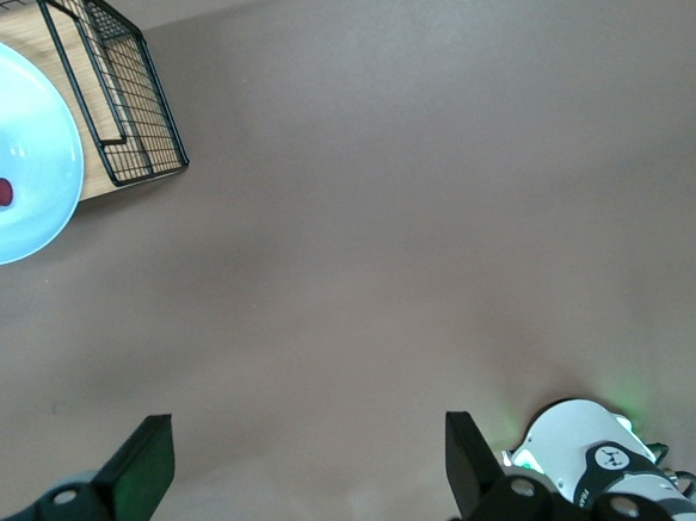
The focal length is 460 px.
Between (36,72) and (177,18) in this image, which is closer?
(36,72)

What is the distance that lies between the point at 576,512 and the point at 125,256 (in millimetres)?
568

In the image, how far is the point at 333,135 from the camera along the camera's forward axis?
0.556m

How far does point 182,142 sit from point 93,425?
1.320ft

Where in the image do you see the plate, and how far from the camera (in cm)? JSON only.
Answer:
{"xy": [8, 143], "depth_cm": 36.8}

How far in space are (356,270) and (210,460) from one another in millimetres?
348

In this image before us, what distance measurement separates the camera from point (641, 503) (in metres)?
0.095

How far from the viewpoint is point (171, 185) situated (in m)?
0.549

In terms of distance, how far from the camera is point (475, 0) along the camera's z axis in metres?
0.534

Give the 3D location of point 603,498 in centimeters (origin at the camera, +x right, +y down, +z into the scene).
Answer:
(5.5, 5.1, 10.0)

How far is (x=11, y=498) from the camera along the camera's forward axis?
2.090 ft

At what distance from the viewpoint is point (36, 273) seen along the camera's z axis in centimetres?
55.8

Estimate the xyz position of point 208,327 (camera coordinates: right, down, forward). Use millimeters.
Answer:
(-183, 87, 603)

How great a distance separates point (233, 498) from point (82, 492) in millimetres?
658

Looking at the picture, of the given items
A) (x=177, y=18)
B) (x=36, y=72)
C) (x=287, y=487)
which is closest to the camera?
(x=36, y=72)

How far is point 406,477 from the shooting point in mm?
708

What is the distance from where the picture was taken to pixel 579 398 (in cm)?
70.7

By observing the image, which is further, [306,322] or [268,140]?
[306,322]
